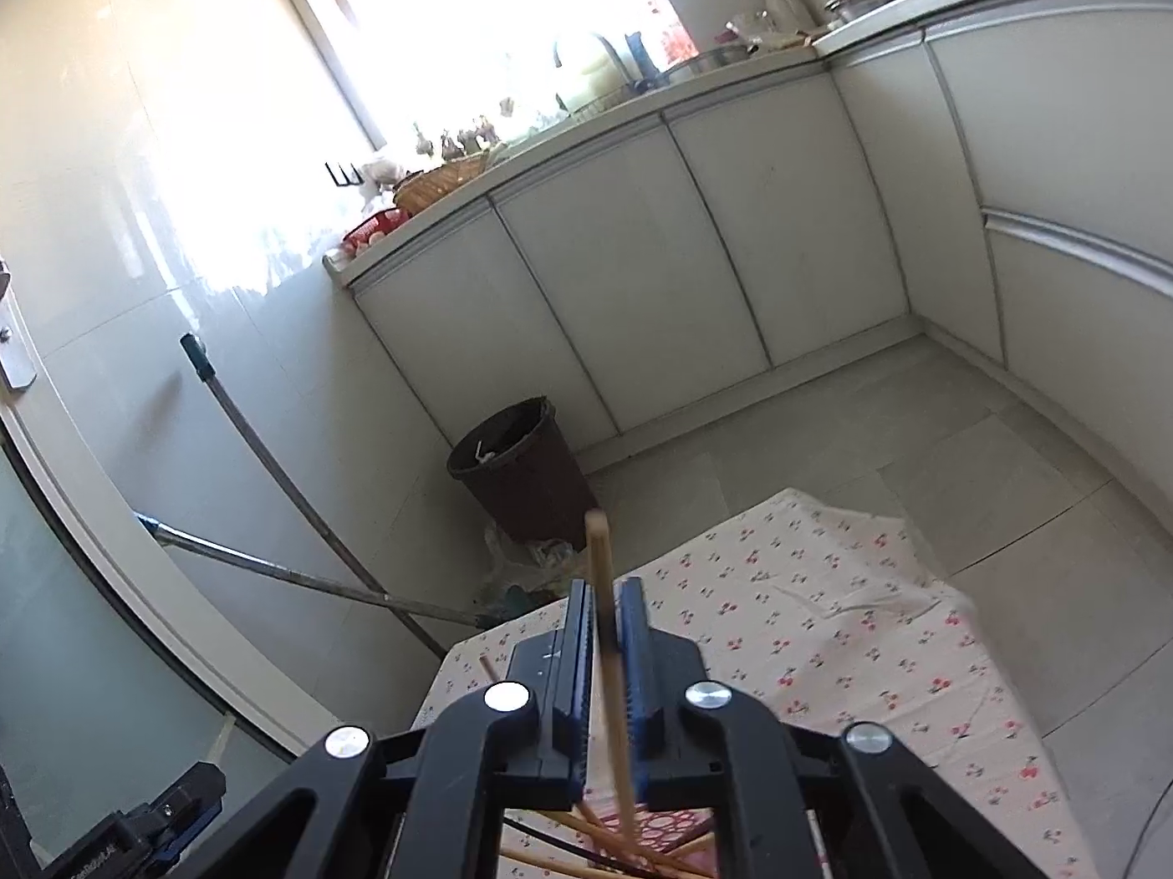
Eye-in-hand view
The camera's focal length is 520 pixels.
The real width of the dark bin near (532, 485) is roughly 21.2 centimeters.
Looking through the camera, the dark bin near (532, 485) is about 101.5 centimeters away.
